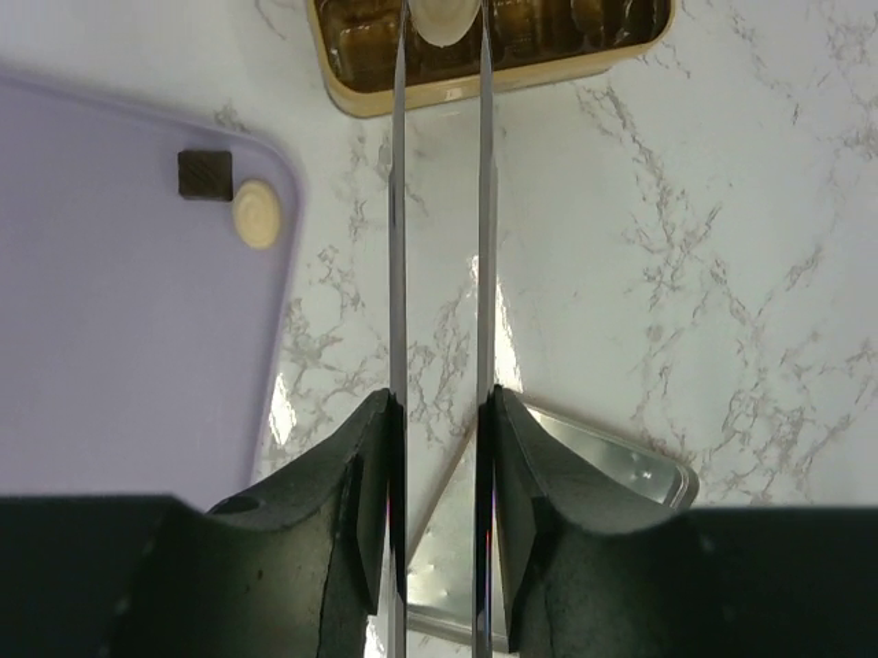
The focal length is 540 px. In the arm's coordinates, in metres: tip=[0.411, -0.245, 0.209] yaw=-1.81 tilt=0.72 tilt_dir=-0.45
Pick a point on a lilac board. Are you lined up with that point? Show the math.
Lilac board: at (141, 311)
Spot straight below the gripper: (388, 307)
Offset right in the image ≈ -0.142 m
Offset up in the image ≈ 0.001 m
Image right, in the arm's axes = (cos(yaw), sin(yaw)) = (cos(-1.81), sin(-1.81)) = (-0.237, -0.972)
Image up, in the arm's axes = (-sin(yaw), cos(yaw)) = (0.972, -0.237)
Move = offset right * image right + offset up * image up = -0.142 * (-0.237, -0.972) + 0.001 * (0.972, -0.237) = (0.035, 0.138) m
Goal = tip + move = (0.411, -0.245) + (0.035, 0.138) = (0.446, -0.107) m
Distance to move = sqrt(0.035^2 + 0.138^2) = 0.142 m
Lined up (within 0.02 m)? 0.142 >= 0.02, so no
